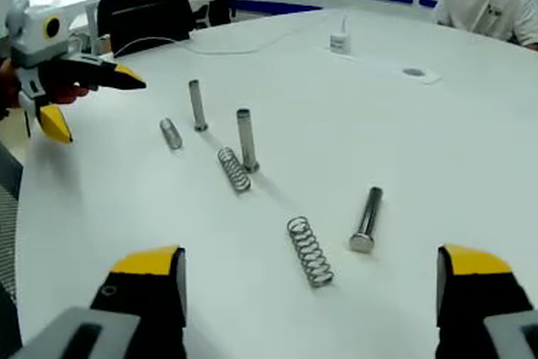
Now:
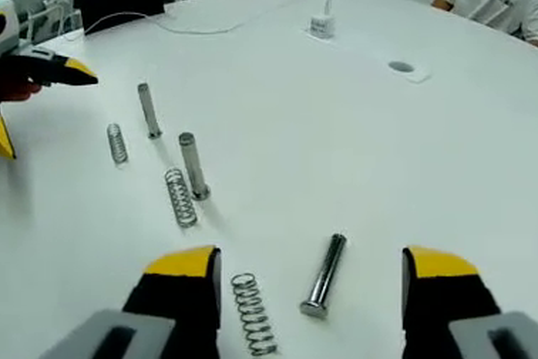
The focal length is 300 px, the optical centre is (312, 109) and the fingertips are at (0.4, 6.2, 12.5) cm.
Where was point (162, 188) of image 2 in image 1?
[216, 166]
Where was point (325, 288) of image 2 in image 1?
[370, 221]
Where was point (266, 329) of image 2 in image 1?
[324, 265]
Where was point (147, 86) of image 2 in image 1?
[197, 82]
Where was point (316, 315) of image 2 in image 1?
[364, 250]
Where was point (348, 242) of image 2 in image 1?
[384, 196]
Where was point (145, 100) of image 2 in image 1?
[195, 95]
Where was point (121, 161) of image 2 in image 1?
[176, 148]
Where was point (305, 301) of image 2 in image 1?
[354, 234]
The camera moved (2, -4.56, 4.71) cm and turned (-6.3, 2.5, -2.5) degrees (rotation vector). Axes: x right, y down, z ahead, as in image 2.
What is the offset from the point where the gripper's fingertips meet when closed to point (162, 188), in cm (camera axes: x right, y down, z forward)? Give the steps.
Same point in image 1: (216, 166)
Lens distortion: too large to triangulate
Depth by eye ≈ 22.0 cm
Right of the camera ≈ -12.3 cm
Down from the camera ≈ 6.5 cm
From the fingertips = (right, down, depth) − fingertips = (-12.3, 6.5, 22.0) − (0.4, 6.2, 12.5) = (-12.7, 0.3, 9.5) cm
Between the fingers? no
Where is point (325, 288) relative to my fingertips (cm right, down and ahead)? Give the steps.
Same point in image 1: (370, 221)
Lens distortion: too large to triangulate
Depth by eye ≈ 15.1 cm
Right of the camera ≈ 0.7 cm
Down from the camera ≈ 10.3 cm
From the fingertips = (right, down, depth) − fingertips = (0.7, 10.3, 15.1) − (0.4, 6.2, 12.5) = (0.3, 4.1, 2.6) cm
Between the fingers? no
